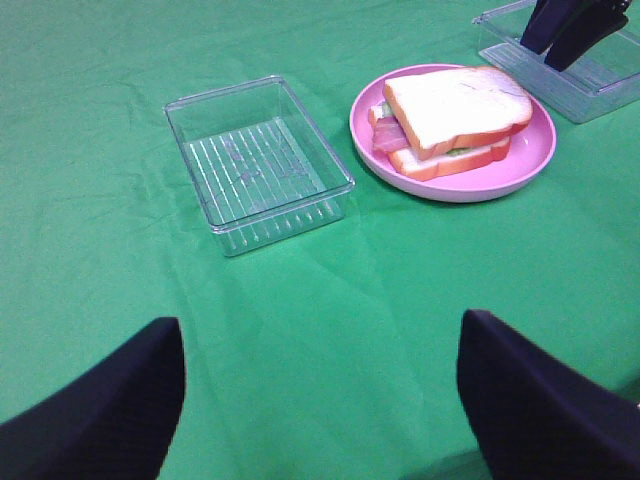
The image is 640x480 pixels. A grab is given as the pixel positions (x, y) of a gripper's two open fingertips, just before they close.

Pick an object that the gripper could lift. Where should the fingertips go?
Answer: [[295, 163], [332, 133]]

